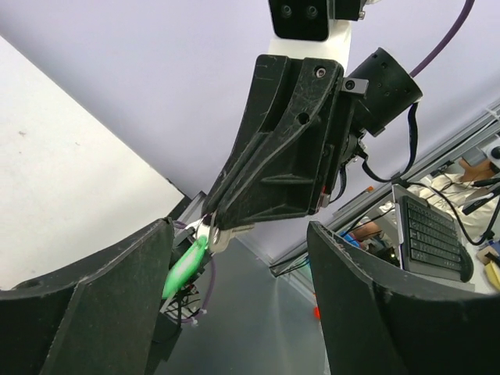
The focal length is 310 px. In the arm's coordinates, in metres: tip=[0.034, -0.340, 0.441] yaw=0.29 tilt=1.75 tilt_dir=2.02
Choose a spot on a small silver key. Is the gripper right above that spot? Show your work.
Small silver key: pixel (222, 240)
Going straight down, the gripper lands at: (219, 242)
Error right in the picture ≈ 0.004 m
Error up in the picture ≈ 0.006 m
Picture right, in the arm's axes = (cos(yaw), sin(yaw)) = (cos(0.29), sin(0.29)) = (0.958, 0.286)
Picture up, in the arm's axes = (-sin(yaw), cos(yaw)) = (-0.286, 0.958)
Move = error right × picture right + error up × picture up = 0.004 × (0.958, 0.286) + 0.006 × (-0.286, 0.958) = (0.002, 0.007) m
New position = tip + move = (0.034, -0.340) + (0.002, 0.007) = (0.036, -0.333) m
Length of the move = √(0.002² + 0.007²) = 0.007 m
Lined up (within 0.02 m)? 0.007 < 0.02, so yes
